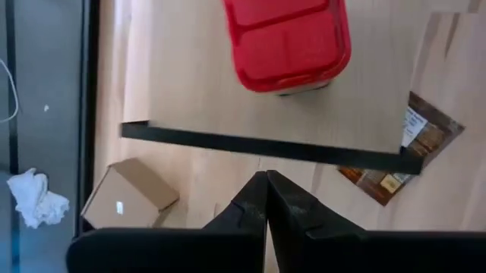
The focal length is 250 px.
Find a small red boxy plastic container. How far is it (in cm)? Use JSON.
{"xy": [289, 33], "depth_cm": 9.7}
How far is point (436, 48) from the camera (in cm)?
27.1
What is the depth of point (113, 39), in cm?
38.4
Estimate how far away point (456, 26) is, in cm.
26.4
